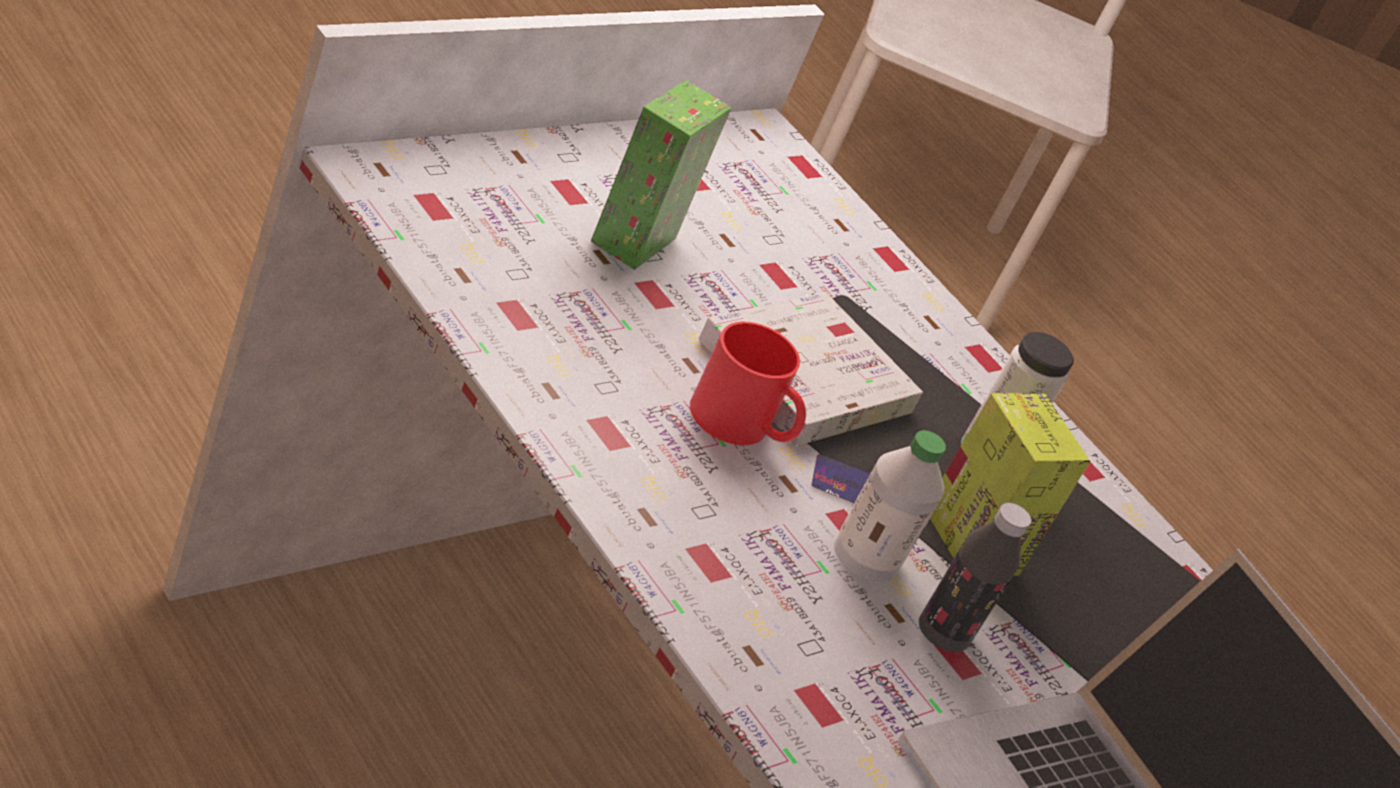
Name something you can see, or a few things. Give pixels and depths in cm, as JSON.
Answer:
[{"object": "mug", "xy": [748, 386], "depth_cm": 202.0}, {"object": "box", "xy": [1010, 470], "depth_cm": 196.9}]

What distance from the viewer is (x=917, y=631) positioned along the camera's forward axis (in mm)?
1950

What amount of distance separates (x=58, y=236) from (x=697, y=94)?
1279mm

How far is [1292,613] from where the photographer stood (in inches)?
72.74

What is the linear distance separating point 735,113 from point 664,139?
0.44 meters

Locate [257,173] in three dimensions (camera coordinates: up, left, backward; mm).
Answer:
(355, 713, -3343)

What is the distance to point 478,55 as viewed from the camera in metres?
2.25

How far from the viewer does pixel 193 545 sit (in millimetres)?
2556

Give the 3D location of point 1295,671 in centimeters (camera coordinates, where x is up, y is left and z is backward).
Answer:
(-24.5, -52.6, -183.1)

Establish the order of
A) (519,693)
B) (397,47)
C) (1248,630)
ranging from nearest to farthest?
(1248,630) → (397,47) → (519,693)

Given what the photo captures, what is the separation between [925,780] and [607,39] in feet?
3.17

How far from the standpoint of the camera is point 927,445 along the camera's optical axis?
1911 millimetres

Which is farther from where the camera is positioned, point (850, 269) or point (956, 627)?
point (850, 269)

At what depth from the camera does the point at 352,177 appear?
218.3 cm

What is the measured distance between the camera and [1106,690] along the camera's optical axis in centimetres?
192.9

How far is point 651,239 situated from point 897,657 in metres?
0.56

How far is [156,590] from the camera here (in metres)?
2.61

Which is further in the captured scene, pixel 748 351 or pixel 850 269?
pixel 850 269
